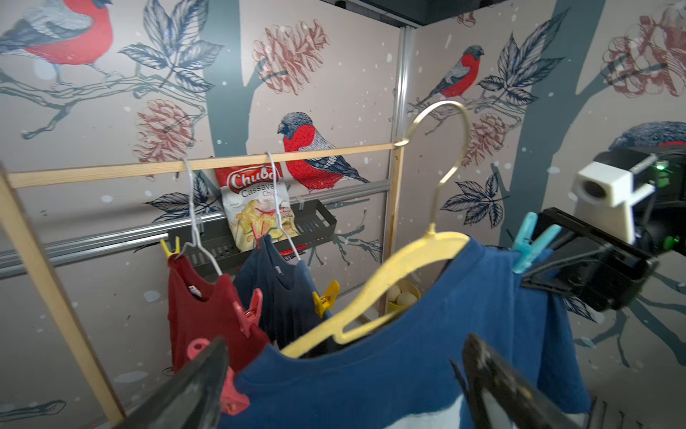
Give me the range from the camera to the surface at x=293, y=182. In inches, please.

30.7 inches

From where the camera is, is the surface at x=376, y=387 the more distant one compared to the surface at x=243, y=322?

no

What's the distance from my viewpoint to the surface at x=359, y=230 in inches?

41.3 inches

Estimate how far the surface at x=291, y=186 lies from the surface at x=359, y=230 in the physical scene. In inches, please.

15.6 inches

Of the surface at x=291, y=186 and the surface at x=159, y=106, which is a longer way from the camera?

the surface at x=291, y=186

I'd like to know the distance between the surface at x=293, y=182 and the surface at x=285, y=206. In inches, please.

6.0 inches

